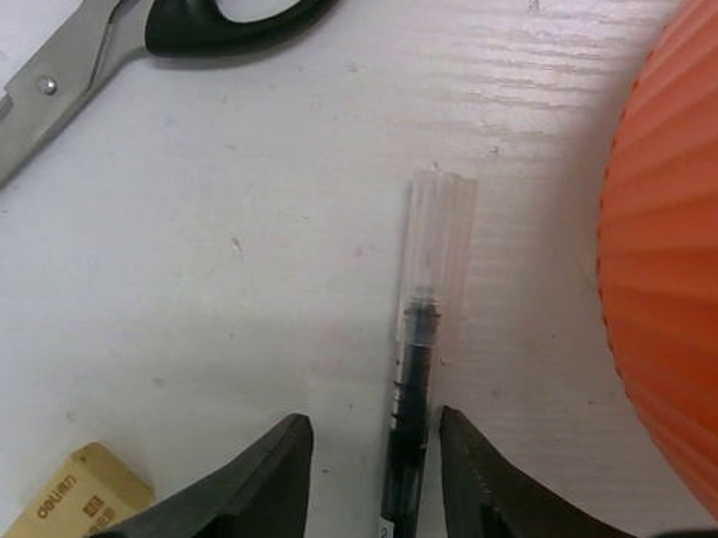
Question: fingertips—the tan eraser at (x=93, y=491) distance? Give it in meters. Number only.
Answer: 0.072

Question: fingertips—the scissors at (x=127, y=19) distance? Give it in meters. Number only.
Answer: 0.111

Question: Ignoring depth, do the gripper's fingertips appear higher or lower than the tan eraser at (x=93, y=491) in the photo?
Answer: higher

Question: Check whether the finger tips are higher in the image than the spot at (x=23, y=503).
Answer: yes

